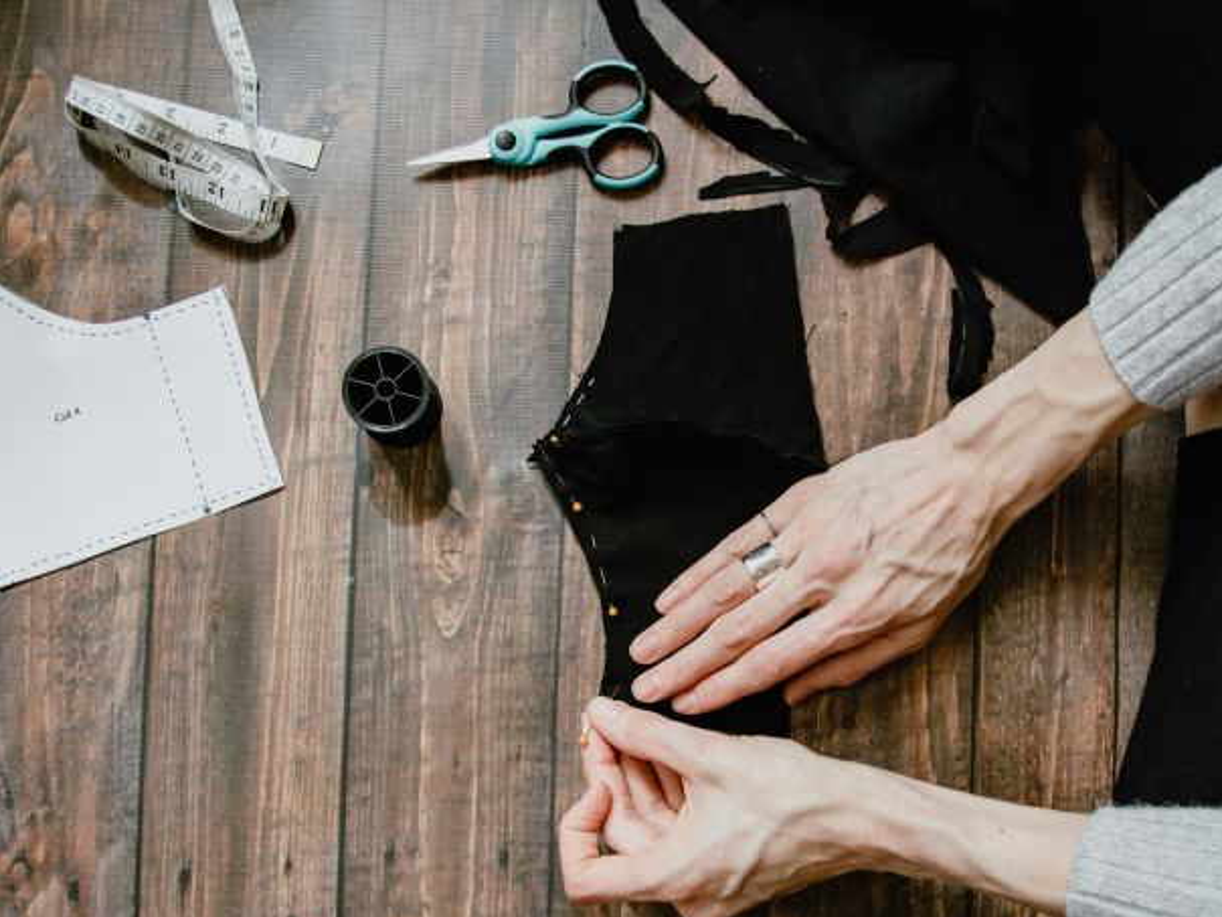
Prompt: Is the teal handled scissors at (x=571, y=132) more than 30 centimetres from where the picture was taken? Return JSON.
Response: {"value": true}

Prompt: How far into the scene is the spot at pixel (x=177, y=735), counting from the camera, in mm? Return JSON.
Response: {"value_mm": 687}

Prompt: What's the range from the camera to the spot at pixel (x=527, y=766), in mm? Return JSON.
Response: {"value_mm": 683}

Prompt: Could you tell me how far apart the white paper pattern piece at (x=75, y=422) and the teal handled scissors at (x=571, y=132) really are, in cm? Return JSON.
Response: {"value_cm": 27.0}

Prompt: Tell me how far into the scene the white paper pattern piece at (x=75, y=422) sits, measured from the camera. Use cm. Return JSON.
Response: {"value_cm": 68.7}

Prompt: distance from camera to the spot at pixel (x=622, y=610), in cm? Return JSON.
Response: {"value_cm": 67.7}

